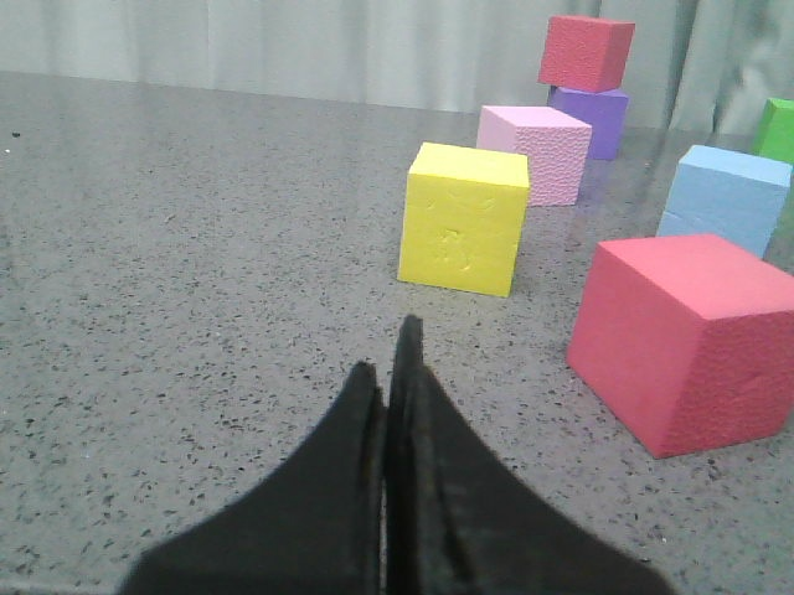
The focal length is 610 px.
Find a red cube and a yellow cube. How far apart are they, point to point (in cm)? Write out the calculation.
Red cube: at (586, 52), depth: about 55.7 cm
Yellow cube: at (467, 195), depth: about 30.1 cm
Gap across the image: about 21.1 cm
Depth gap = 55.7 - 30.1 = 25.6 cm
Total distance = sqrt(gap across the image^2 + depth gap^2) = sqrt(21.1^2 + 25.6^2) = 33.2 cm
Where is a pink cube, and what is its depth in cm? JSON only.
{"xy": [682, 341], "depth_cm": 20.7}
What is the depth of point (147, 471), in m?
0.198
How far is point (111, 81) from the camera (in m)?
0.725
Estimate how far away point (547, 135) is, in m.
0.430
